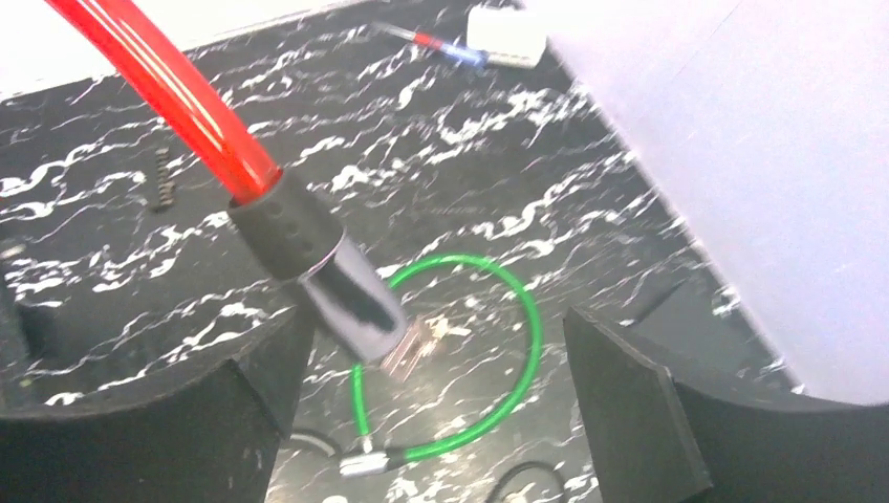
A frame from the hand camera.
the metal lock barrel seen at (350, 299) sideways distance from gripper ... 2 centimetres to the left
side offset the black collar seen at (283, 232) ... 4 centimetres to the left
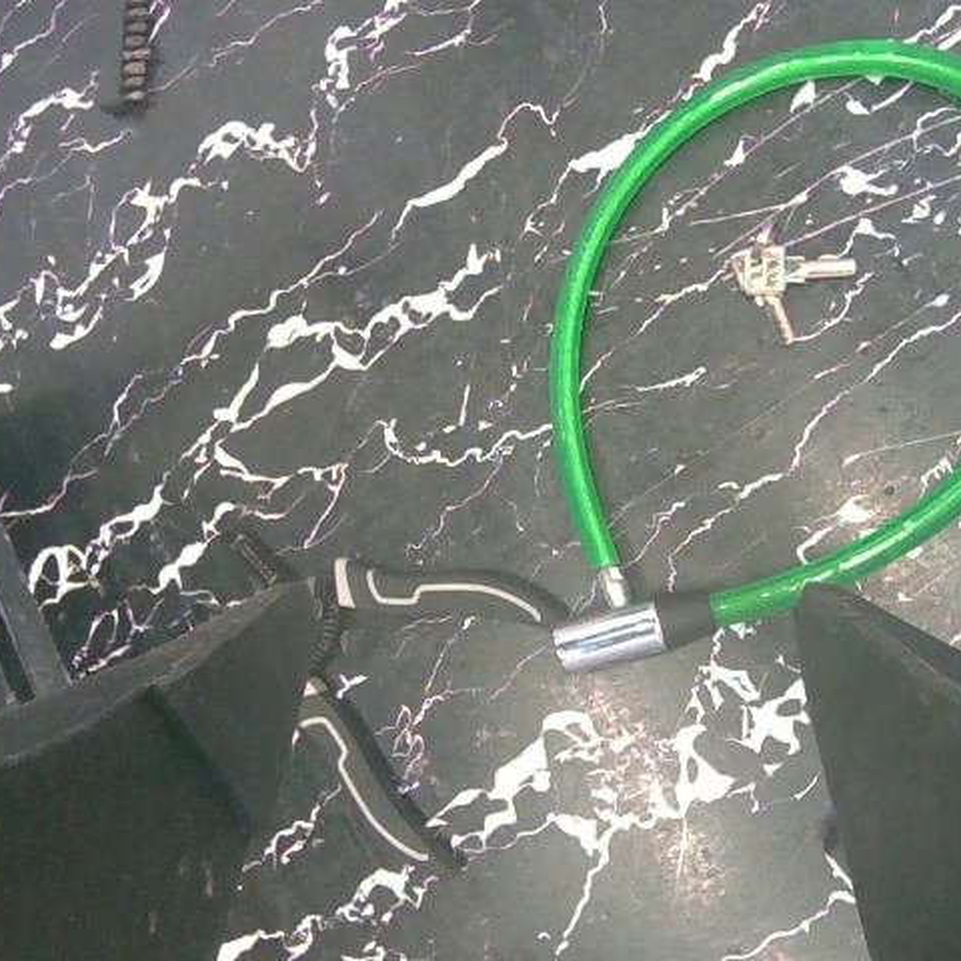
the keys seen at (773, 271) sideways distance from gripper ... 8 centimetres to the right
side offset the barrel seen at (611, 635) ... 2 centimetres to the right
